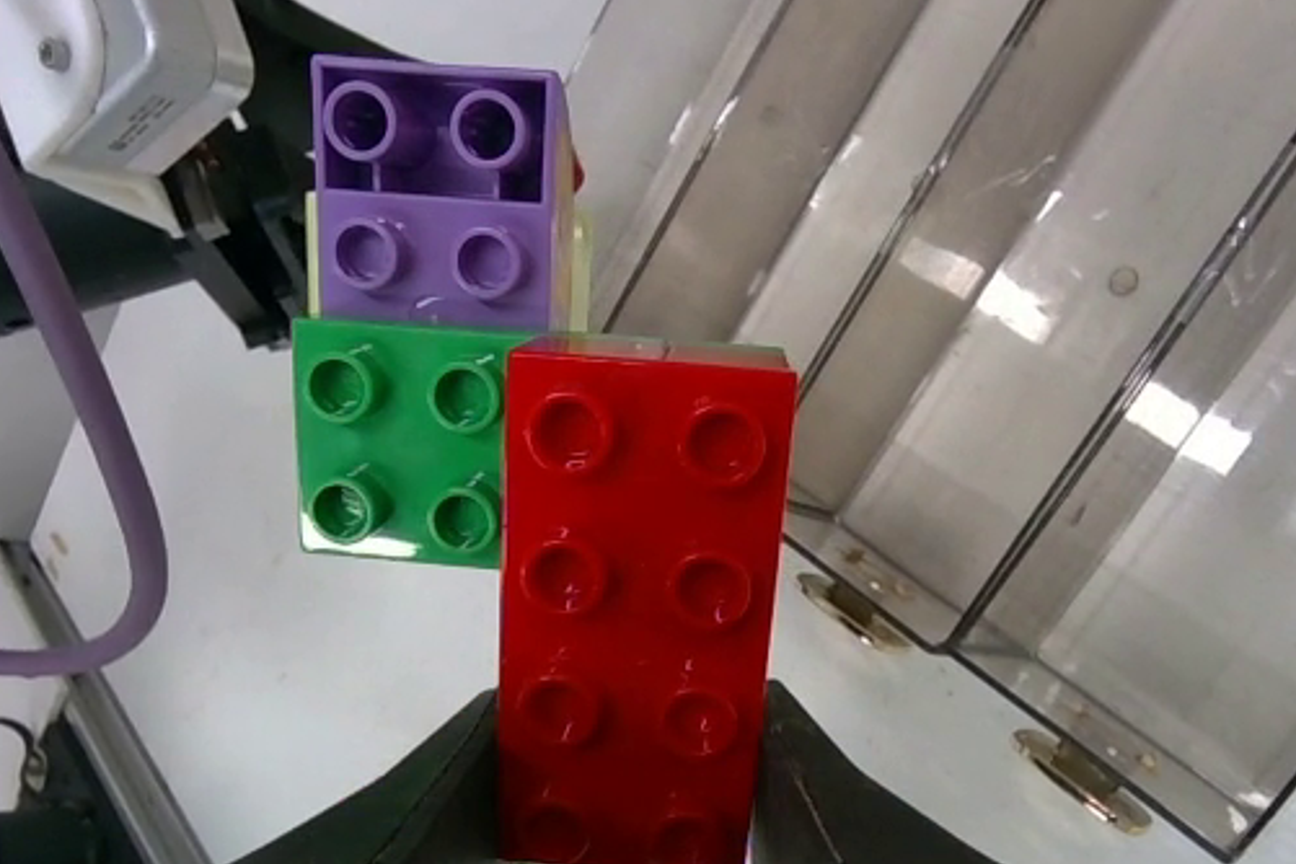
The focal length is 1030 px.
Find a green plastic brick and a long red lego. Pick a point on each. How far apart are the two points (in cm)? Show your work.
Green plastic brick: pixel (397, 402), depth ≈ 13.3 cm
Long red lego: pixel (645, 451), depth ≈ 11.4 cm
Difference in the image plane ≈ 3.4 cm
Depth difference = 13.3 - 11.4 = 1.9 cm
Straight-line distance = √(difference in the image plane² + depth difference²) = √(3.4² + 1.9²) = 3.9 cm
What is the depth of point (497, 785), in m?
0.126
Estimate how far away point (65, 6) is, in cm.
18.4
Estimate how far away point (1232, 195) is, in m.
0.285
